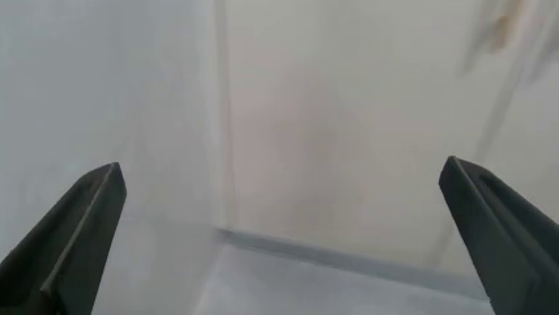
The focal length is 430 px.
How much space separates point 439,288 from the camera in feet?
2.95

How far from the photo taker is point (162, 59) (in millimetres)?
541

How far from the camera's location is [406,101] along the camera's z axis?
62.7 cm

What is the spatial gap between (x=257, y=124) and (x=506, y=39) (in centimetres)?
35.8

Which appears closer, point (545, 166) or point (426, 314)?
point (545, 166)

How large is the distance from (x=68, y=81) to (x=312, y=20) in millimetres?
330

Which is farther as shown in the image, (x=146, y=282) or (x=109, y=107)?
(x=146, y=282)

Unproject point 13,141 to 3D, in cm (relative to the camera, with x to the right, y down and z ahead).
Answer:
(-21.0, -1.3, 32.8)

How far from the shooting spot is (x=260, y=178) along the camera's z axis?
2.525 ft

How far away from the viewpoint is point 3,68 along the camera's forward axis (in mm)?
310

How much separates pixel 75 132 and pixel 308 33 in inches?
13.30

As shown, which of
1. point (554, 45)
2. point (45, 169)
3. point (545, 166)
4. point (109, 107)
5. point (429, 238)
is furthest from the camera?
point (429, 238)

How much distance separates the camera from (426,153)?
0.67 m

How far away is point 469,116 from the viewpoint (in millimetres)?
621

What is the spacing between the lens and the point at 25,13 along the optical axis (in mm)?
323

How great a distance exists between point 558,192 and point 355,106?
334 mm

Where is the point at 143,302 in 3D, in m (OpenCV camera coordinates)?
(-0.201, 0.214, 0.606)

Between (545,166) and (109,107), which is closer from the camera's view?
(109,107)

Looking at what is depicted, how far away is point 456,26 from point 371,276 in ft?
1.82

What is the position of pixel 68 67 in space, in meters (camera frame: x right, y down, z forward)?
(-0.188, -0.081, 0.380)

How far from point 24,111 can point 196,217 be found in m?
0.43

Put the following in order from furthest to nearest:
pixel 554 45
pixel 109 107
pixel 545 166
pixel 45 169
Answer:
pixel 545 166 > pixel 554 45 > pixel 109 107 > pixel 45 169

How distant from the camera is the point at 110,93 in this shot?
450mm
